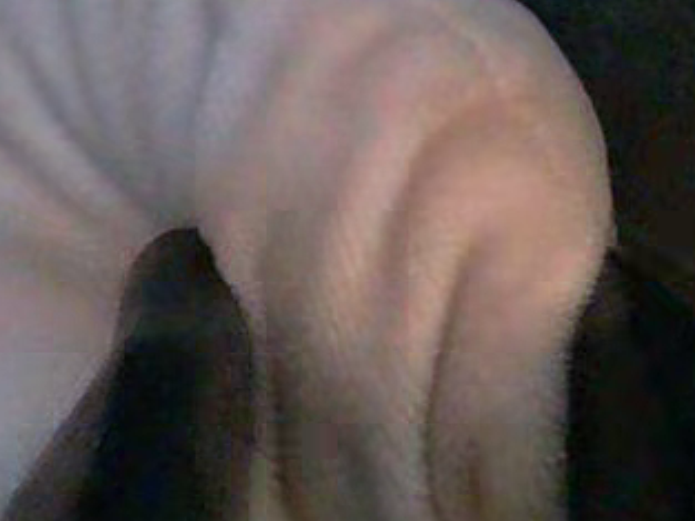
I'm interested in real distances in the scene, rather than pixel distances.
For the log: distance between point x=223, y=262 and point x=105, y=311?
roughly 0.025m

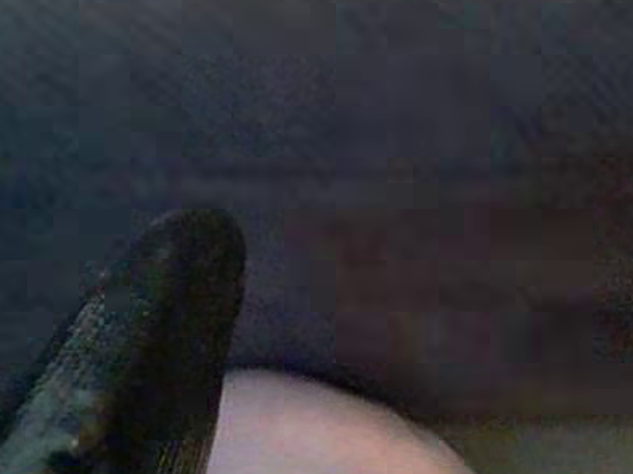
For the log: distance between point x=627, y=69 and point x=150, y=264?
roughly 0.095m

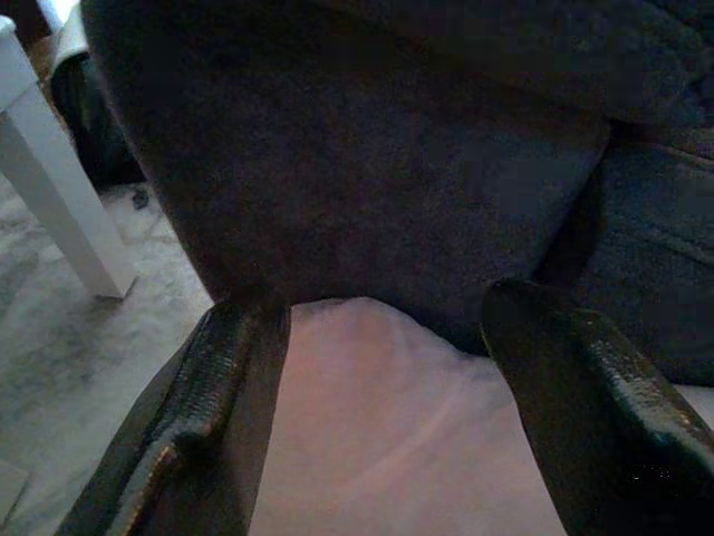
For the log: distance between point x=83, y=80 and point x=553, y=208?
roughly 0.714m

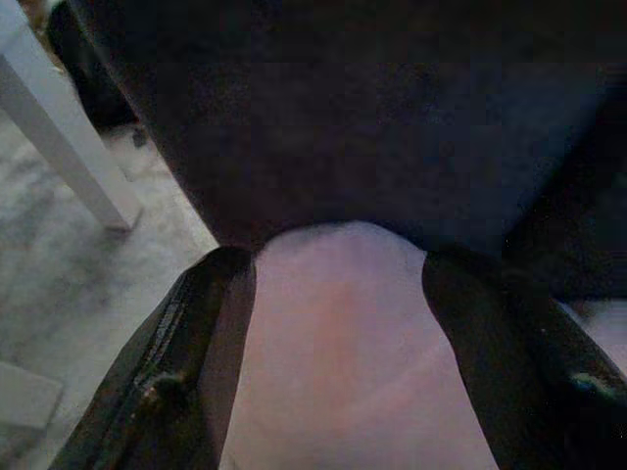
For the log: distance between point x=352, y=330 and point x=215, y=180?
roughly 0.117m

